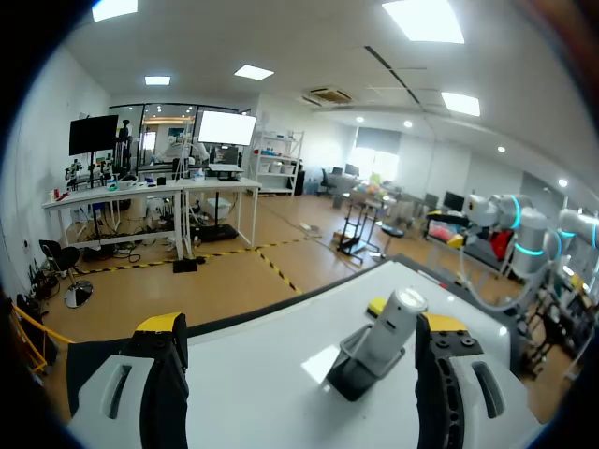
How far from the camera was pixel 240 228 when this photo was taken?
2646mm

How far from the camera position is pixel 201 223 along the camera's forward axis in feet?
8.152

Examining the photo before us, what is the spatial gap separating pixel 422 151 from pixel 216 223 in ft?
15.057

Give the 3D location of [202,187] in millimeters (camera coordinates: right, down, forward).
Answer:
(-884, -382, 1544)

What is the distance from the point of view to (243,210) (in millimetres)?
3347

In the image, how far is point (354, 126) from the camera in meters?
5.244

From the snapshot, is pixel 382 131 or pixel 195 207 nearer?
pixel 195 207

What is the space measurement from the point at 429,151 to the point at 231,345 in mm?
5057

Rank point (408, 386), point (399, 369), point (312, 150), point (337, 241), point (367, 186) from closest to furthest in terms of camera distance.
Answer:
point (408, 386), point (399, 369), point (367, 186), point (337, 241), point (312, 150)

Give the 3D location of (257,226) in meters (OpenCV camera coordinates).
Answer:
(-0.669, -0.063, 2.832)

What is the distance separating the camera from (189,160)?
2550 millimetres

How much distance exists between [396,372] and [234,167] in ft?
7.212

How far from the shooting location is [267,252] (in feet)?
7.203

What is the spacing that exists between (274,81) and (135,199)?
3508 millimetres

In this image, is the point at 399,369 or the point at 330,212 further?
the point at 330,212

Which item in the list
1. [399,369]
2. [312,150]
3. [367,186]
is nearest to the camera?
[399,369]

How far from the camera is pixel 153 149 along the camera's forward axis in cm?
397.0

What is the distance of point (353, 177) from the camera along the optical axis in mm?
5206

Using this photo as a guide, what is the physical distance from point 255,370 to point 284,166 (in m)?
4.932

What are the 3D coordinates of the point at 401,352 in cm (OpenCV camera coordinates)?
(14.9, 18.4, 23.4)

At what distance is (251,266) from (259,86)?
388.5 centimetres

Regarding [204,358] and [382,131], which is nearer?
[204,358]

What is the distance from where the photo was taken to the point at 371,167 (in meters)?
4.956
